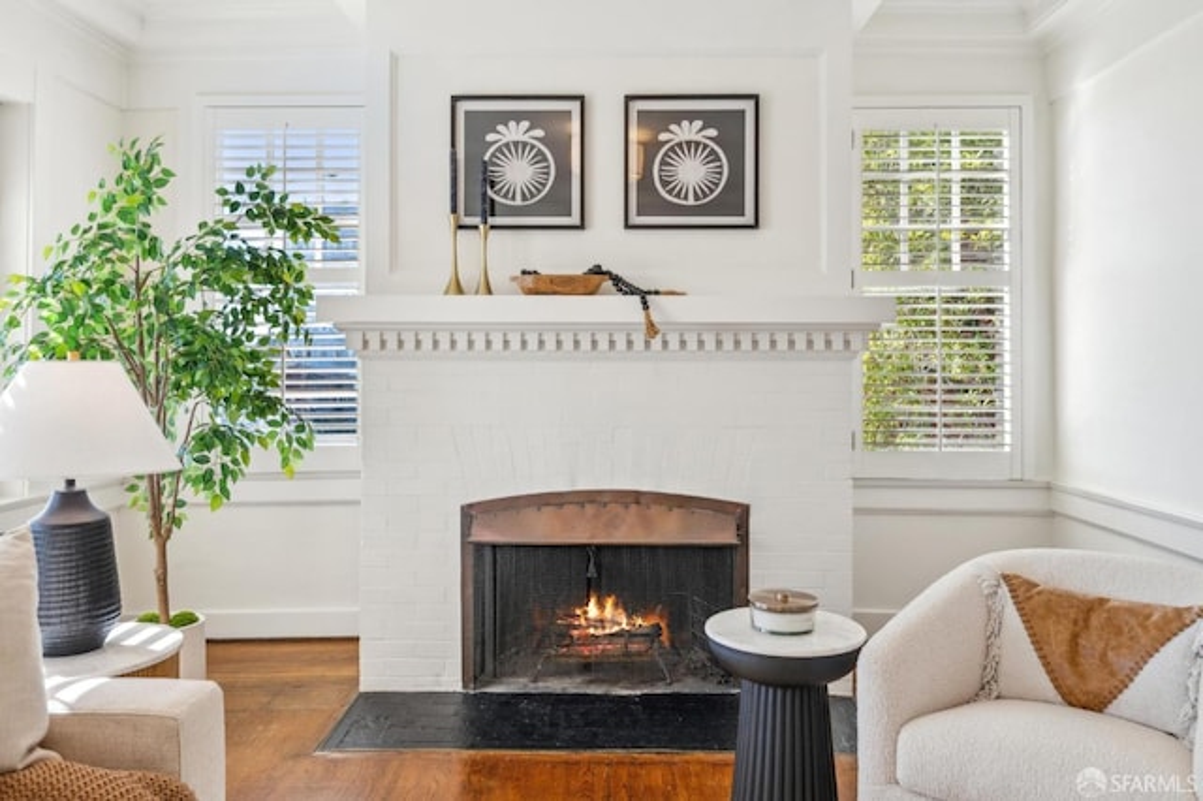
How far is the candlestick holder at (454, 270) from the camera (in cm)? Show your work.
Endpoints: (454, 212), (454, 296)
True span: about 32.0 cm
Apparent span = 296 - 212 = 84 px
Focal length: about 830 px
Depth = focal length * true span / apparent span = 830 * 32.0 / 84 = 316.2 cm
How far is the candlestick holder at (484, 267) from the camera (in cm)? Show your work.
Endpoints: (484, 223), (484, 295)
True span: about 27.7 cm
Apparent span = 295 - 223 = 72 px
Depth = focal length * true span / apparent span = 830 * 27.7 / 72 = 319.3 cm
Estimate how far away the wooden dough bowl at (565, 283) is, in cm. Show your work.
Endpoints: (511, 280), (608, 280)
True span: about 36.3 cm
Apparent span = 608 - 511 = 97 px
Depth = focal length * true span / apparent span = 830 * 36.3 / 97 = 310.6 cm
